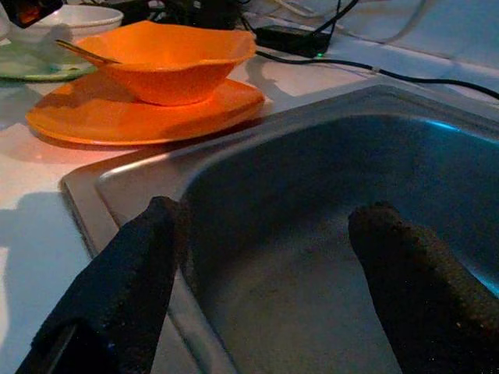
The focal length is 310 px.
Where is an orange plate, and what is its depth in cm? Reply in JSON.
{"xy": [90, 111], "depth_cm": 32.8}
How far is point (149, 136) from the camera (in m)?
0.281
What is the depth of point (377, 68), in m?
0.479
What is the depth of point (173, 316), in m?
0.155
